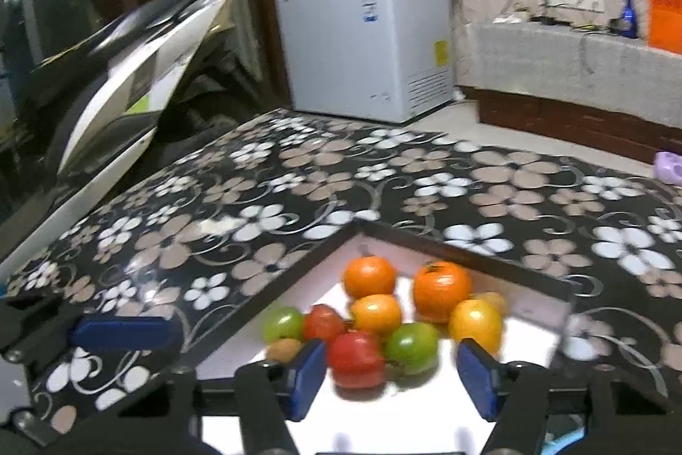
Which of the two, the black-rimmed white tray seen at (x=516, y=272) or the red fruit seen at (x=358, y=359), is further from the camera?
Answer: the black-rimmed white tray
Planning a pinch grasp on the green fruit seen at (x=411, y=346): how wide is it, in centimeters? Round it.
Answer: around 3 cm
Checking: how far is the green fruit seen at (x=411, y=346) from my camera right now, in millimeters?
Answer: around 215 mm
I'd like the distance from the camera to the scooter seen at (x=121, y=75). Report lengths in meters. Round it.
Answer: around 0.81 m
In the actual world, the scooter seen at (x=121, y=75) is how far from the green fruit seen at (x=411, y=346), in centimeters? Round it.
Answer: around 110 cm
